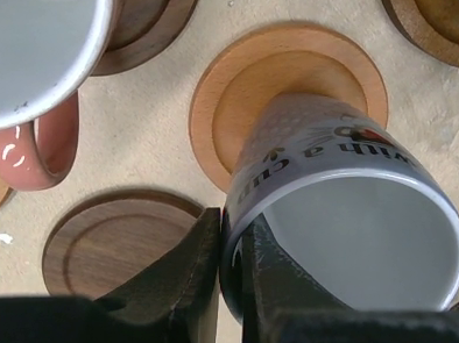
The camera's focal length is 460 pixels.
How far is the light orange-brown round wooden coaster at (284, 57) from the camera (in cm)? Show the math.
Physical size ≈ 8.3 cm
Opposite edges: (190, 130), (370, 58)
Size in the image = sqrt((370 - 190)^2 + (130 - 58)^2) = 194 px
Depth = focal length * physical size / size in the image = 460 * 8.3 / 194 = 19.7 cm
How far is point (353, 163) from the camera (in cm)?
11.6
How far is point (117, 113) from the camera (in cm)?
19.5
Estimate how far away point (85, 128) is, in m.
0.196
